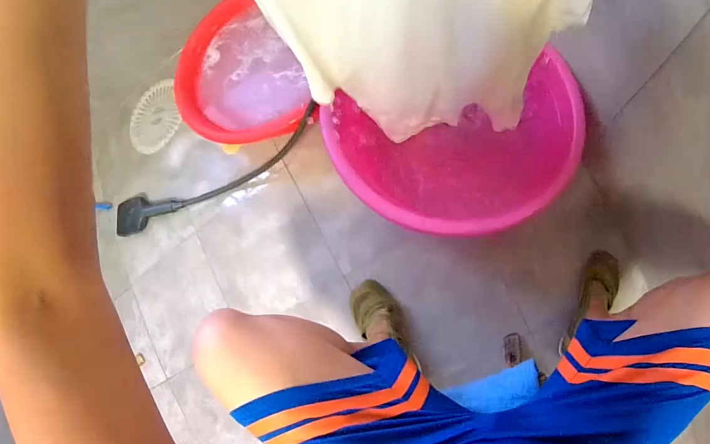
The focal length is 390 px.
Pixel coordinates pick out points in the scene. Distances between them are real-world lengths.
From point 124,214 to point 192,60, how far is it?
490 mm

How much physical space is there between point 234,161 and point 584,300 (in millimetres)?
916

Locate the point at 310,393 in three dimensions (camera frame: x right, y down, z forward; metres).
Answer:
(-0.055, 0.204, 0.426)

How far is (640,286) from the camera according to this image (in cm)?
65.6

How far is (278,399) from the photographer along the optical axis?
409 millimetres

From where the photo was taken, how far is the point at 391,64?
0.446 metres

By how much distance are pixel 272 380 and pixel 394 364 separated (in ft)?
0.598

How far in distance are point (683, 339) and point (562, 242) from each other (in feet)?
1.468

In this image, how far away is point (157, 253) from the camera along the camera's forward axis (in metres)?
0.971

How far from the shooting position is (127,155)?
1090 millimetres

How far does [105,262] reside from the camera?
1.050 metres

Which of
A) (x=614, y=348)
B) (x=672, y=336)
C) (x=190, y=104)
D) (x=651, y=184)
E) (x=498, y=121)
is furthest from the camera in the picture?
(x=190, y=104)

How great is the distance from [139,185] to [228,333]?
34.09 inches

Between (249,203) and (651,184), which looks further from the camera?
(249,203)

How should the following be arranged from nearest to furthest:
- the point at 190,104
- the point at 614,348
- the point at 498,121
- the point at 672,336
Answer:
1. the point at 672,336
2. the point at 614,348
3. the point at 498,121
4. the point at 190,104

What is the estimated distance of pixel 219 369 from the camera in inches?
16.03

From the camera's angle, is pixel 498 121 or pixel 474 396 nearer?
pixel 474 396

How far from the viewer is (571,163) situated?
58.2cm

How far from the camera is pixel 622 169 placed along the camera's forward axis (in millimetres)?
605

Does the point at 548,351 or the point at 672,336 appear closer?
the point at 672,336

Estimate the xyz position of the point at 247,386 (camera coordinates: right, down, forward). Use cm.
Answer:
(-12.6, 18.5, 40.2)

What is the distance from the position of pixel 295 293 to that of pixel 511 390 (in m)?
0.534

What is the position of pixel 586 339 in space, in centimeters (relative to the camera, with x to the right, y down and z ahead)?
(32.0, 15.3, 44.1)
